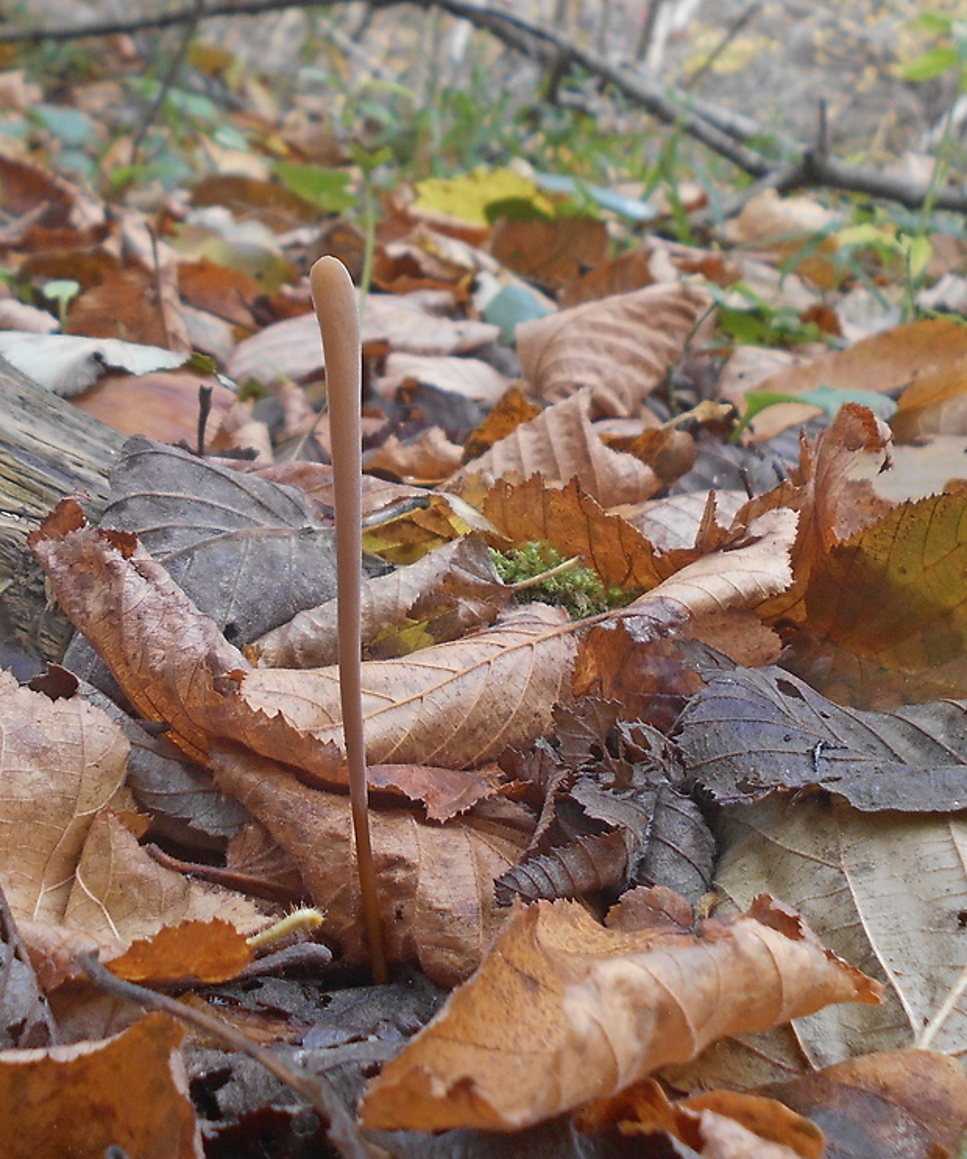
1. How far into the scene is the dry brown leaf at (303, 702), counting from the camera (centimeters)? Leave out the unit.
27
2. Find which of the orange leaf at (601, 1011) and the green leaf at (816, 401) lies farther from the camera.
green leaf
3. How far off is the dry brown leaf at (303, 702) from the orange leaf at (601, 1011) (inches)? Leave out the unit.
4
